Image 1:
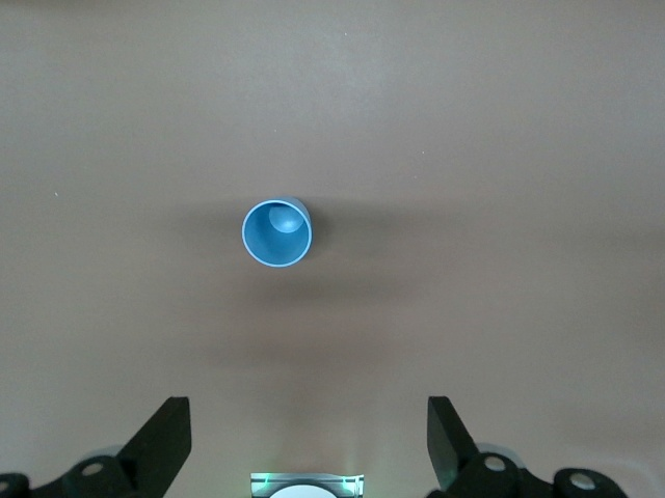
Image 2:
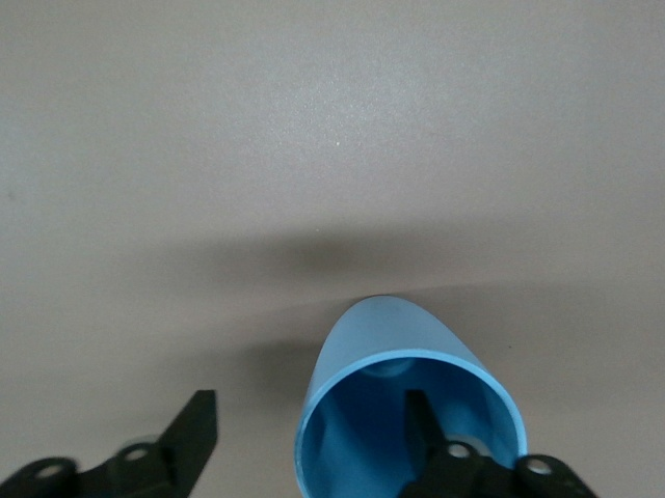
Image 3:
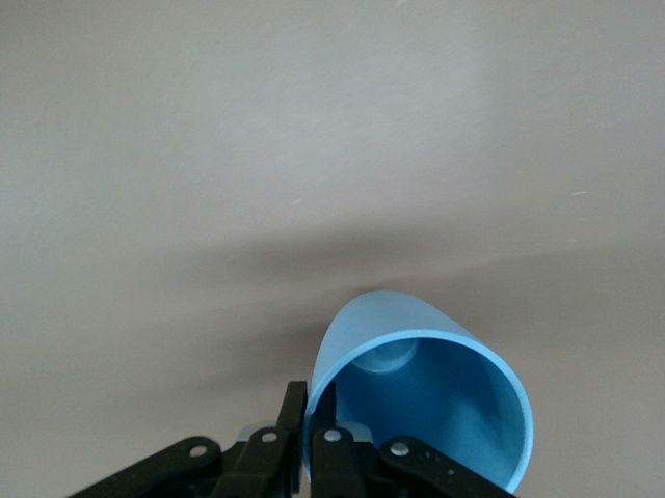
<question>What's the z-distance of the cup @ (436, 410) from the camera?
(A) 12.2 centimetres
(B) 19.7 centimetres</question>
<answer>B</answer>
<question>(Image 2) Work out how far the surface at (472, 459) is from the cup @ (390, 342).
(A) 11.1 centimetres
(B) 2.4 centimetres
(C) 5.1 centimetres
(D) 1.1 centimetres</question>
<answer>C</answer>
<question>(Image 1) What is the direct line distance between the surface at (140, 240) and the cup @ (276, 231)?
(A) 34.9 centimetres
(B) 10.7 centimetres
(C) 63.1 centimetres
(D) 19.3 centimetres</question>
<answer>D</answer>
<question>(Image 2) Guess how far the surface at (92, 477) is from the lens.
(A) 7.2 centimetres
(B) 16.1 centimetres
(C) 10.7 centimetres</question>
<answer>C</answer>
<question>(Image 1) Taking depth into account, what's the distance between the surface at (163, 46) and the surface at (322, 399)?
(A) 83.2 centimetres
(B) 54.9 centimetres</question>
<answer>B</answer>
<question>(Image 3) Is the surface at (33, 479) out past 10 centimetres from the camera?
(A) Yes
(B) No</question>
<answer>A</answer>
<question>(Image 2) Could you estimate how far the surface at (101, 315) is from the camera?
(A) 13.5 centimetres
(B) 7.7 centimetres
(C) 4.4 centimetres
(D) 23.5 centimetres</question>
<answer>D</answer>
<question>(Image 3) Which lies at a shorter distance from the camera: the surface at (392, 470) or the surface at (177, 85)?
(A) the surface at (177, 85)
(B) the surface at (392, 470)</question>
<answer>B</answer>
